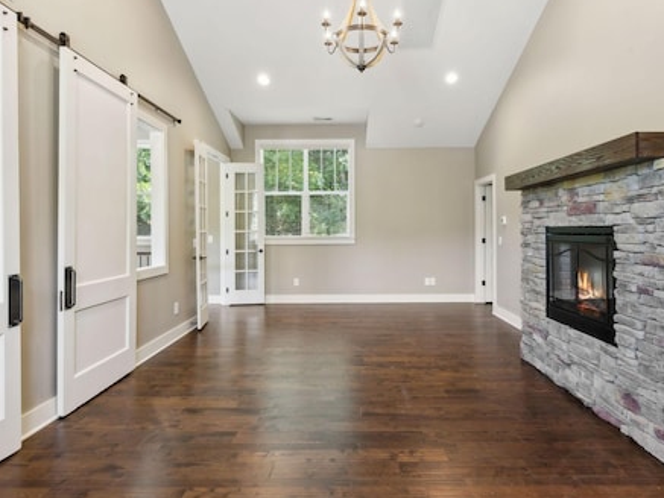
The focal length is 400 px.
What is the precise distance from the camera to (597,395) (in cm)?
250

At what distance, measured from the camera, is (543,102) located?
4106 millimetres

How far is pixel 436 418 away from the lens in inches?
101

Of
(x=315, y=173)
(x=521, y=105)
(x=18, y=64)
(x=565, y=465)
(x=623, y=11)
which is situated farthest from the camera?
(x=315, y=173)

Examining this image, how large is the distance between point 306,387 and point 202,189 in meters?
3.04

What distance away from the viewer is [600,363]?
97.5 inches

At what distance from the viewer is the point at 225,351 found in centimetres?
409

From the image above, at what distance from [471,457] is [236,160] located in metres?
5.74

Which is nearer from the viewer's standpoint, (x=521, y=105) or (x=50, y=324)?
(x=50, y=324)

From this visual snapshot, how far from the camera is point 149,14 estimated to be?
3.92 metres

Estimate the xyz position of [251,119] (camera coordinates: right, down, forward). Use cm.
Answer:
(-125, -207, 634)

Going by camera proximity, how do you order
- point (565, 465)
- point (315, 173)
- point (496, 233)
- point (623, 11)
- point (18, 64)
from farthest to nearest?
point (315, 173) → point (496, 233) → point (623, 11) → point (18, 64) → point (565, 465)

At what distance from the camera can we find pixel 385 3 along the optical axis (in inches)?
164

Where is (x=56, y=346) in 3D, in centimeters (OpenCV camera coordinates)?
(-178, 63, 275)

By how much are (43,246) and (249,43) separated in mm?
3278

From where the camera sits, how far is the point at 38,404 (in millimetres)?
2614

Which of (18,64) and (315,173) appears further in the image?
(315,173)

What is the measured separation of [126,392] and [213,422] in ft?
3.11

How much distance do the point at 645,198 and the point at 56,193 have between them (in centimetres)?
356

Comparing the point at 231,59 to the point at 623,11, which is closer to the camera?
the point at 623,11

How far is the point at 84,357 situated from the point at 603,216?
3618 mm

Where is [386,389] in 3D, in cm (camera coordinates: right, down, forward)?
(42, 104, 302)

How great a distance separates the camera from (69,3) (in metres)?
2.81
